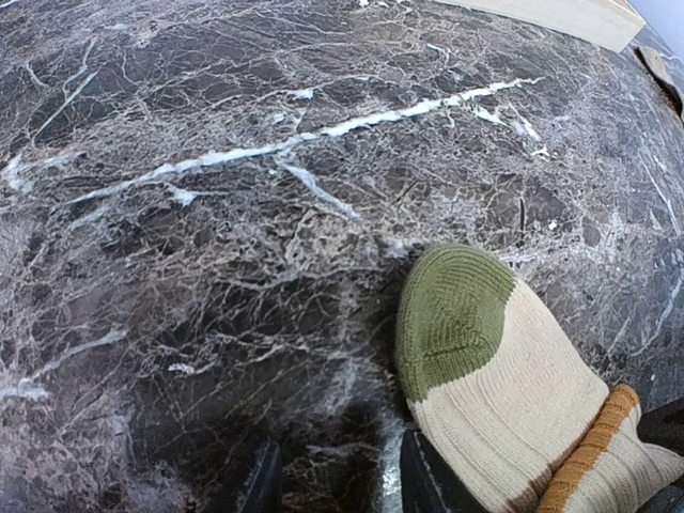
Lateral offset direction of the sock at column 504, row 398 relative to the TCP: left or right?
I'd say right.
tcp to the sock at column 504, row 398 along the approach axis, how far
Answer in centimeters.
Roughly 1.9 centimeters ahead of the tips.
